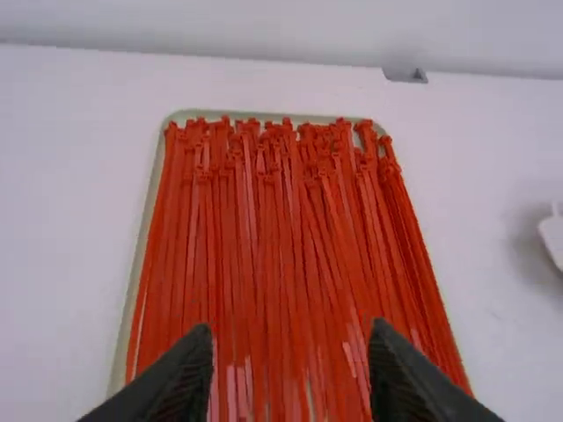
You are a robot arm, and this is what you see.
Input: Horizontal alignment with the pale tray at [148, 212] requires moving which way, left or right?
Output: It's left for the pale tray at [148, 212].
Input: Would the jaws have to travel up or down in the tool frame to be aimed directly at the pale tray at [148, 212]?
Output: You'd move down.
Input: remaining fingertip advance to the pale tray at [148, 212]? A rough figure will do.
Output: The pale tray at [148, 212] is 21 cm ahead.
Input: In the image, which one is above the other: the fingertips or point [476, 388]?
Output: In the image, the fingertips are above point [476, 388].
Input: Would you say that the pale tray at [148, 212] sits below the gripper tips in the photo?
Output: No.
